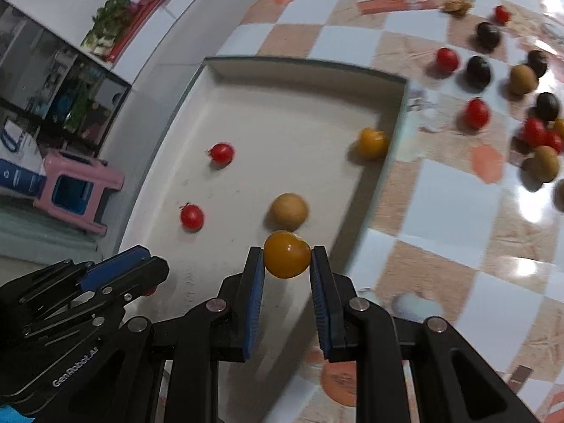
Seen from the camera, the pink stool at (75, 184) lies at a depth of 1.11 metres.
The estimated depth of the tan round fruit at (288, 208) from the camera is 0.17 metres.
